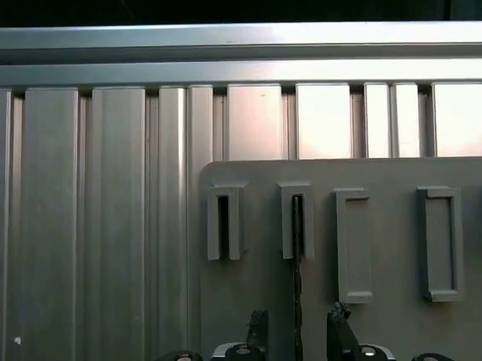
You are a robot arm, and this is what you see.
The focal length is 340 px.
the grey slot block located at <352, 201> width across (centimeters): 1.8
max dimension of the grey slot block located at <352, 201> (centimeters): 5.8
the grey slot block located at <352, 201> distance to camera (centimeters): 17.8
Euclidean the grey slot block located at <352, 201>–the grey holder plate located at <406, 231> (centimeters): 3.7
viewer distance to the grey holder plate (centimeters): 18.6
